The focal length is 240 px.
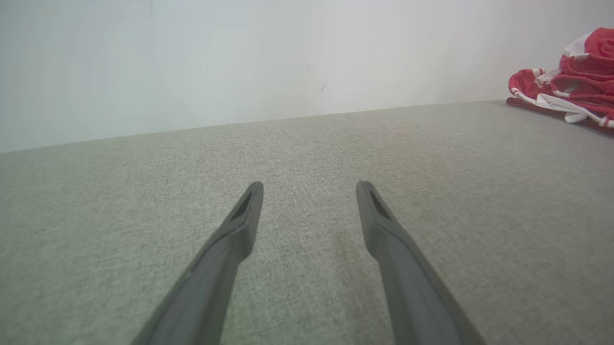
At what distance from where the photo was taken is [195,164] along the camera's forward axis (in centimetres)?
18.4

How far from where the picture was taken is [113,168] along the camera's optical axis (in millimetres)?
181

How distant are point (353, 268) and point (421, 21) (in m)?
0.557

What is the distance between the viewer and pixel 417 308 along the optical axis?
0.204ft

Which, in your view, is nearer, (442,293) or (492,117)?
(442,293)

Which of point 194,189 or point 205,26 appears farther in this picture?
point 205,26

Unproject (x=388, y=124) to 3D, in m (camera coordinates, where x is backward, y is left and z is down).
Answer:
(-0.271, -0.096, -0.067)

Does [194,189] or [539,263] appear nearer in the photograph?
[539,263]

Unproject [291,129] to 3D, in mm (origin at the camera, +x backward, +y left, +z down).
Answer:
(-255, 17, -58)

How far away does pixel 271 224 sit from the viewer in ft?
0.431

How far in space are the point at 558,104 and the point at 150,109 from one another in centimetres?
62.6

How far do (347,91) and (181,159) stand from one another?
1.289ft

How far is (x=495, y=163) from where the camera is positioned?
0.633ft

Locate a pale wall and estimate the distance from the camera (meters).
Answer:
(288, 62), 0.418 meters

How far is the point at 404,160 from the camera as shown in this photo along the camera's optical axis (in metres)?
0.191

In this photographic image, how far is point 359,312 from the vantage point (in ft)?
0.312

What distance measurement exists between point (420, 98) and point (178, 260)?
0.620 metres

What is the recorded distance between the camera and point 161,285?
102 millimetres

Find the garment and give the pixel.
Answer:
(573, 83)
